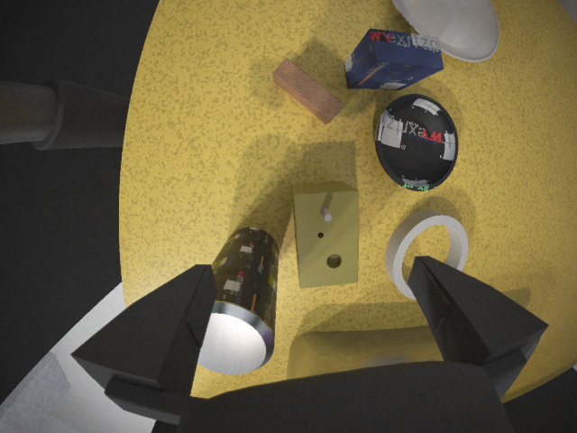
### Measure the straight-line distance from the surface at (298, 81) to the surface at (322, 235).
122 mm

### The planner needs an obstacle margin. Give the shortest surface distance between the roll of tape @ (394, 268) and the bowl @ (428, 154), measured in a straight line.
26 mm

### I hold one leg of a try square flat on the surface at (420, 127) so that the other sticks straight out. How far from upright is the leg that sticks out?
2°

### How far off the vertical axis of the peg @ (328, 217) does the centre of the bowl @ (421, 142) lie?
109 mm

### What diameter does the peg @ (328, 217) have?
5 mm

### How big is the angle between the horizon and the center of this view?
76°

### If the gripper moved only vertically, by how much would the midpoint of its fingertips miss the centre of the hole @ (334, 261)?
40 mm

